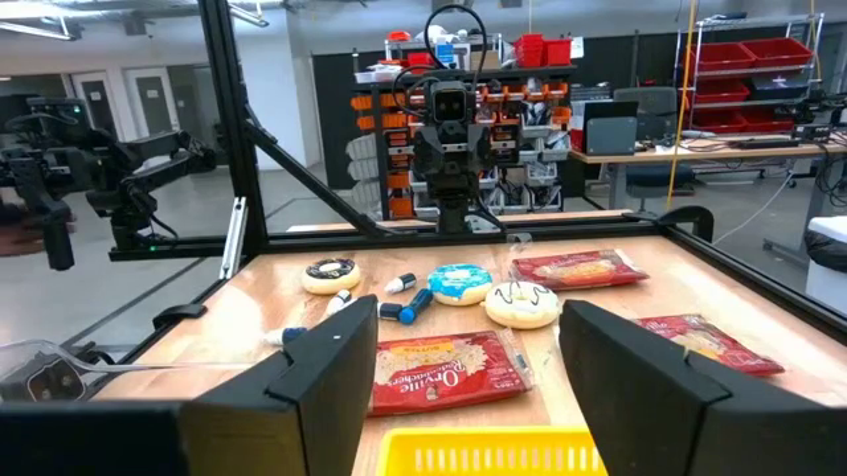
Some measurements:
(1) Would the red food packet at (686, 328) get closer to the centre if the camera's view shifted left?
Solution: no
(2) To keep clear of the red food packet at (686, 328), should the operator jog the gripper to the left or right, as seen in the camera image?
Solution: left
